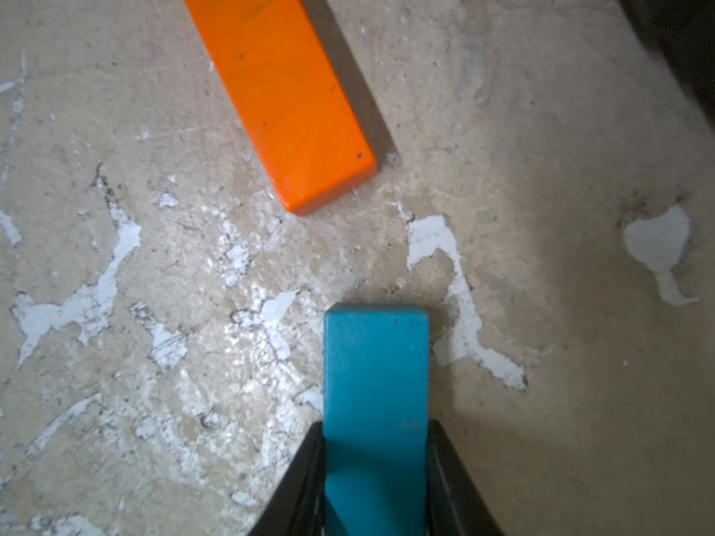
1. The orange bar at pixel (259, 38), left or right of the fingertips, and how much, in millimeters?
Left by 31 mm.
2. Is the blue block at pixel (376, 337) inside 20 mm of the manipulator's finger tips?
No.
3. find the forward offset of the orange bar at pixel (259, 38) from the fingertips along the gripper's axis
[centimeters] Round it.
Roughly 4 cm.
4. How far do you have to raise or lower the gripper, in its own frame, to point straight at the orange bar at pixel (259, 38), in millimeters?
Up by 103 mm.
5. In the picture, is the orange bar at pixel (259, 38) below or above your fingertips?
Above.
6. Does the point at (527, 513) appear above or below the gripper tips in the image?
Below.
